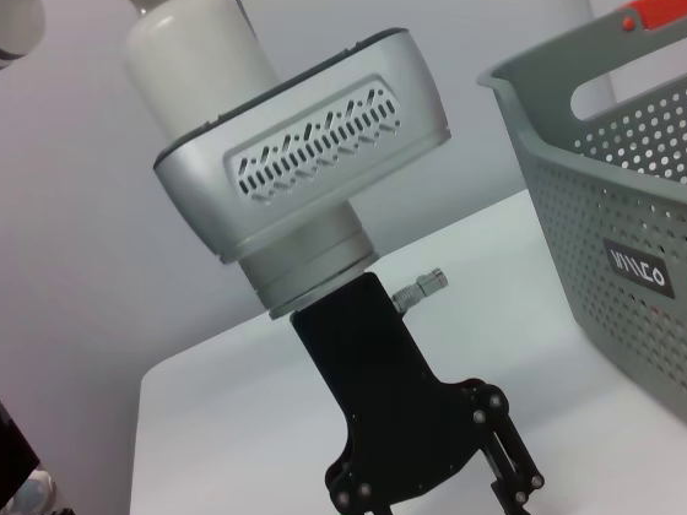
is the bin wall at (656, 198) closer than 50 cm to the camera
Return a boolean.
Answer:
True
